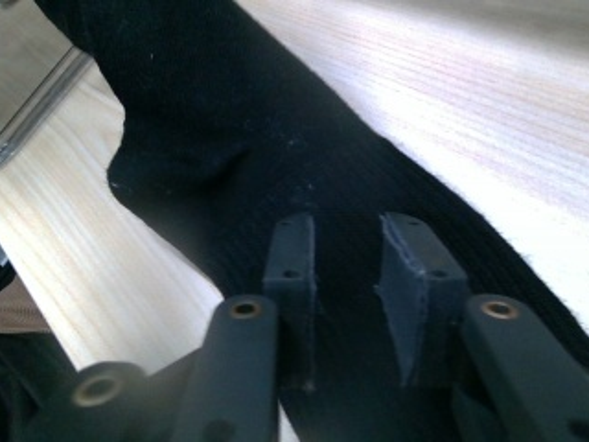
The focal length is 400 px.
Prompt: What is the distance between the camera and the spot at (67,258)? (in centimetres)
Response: 17.3 centimetres.

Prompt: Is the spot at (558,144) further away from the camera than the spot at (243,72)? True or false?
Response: False.

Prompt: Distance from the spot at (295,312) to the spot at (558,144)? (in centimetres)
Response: 8.9 centimetres.

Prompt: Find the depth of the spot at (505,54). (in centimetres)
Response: 12.2 centimetres.

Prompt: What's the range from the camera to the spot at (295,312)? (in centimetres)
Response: 7.0 centimetres.

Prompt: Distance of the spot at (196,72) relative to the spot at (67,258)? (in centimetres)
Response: 9.5 centimetres.

